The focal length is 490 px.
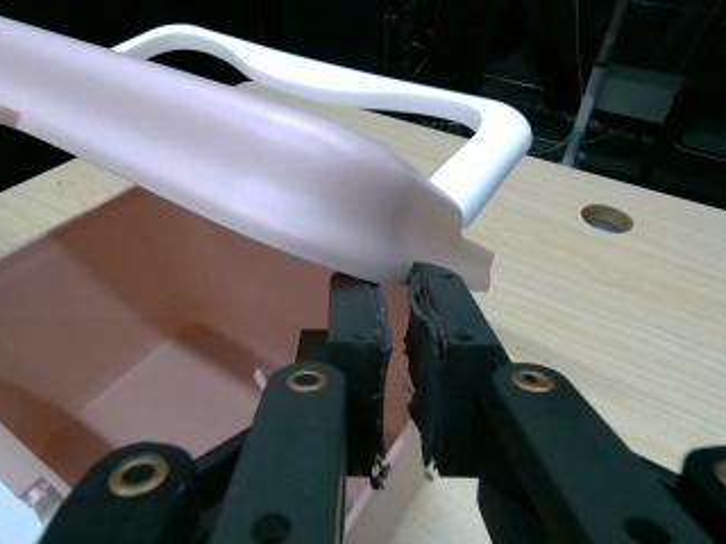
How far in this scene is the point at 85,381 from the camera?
30.9cm

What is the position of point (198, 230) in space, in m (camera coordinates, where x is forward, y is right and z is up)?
(0.316, -0.107, 0.027)

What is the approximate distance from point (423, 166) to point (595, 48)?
1.421 meters

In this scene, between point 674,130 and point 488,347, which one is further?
point 674,130

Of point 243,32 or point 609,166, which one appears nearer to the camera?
point 243,32

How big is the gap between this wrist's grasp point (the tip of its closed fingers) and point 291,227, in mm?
32

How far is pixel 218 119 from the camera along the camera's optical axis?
0.300 ft

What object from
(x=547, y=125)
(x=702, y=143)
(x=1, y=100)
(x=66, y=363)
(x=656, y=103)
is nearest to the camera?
(x=1, y=100)

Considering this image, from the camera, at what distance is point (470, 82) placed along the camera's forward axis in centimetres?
164.8

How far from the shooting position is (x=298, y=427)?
6.0cm

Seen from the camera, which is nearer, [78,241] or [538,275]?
[78,241]

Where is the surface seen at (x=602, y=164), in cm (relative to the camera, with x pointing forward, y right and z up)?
(179.4, 86.1, 38.8)

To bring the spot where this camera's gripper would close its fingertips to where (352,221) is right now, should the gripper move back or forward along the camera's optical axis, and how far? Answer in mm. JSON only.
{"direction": "back", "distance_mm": 22}

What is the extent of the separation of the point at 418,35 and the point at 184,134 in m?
2.084

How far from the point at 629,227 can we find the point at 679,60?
1297mm

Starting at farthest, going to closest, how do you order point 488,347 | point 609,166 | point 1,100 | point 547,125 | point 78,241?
1. point 547,125
2. point 609,166
3. point 78,241
4. point 1,100
5. point 488,347

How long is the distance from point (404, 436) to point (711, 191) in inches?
76.96

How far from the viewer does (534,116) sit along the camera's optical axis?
82.77 inches

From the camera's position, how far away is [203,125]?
0.093 metres

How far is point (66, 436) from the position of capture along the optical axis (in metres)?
0.300

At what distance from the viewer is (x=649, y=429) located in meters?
0.324

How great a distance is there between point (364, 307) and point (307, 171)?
0.026 m

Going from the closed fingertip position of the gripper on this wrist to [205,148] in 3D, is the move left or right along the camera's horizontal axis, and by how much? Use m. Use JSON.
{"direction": "left", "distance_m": 0.036}

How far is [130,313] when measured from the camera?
1.054 ft

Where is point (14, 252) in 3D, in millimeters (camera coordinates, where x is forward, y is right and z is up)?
(243, -176, 10)

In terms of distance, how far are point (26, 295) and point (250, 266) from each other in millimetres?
122

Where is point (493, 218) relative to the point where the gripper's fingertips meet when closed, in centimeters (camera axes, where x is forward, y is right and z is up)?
(38.4, 12.5, 6.0)
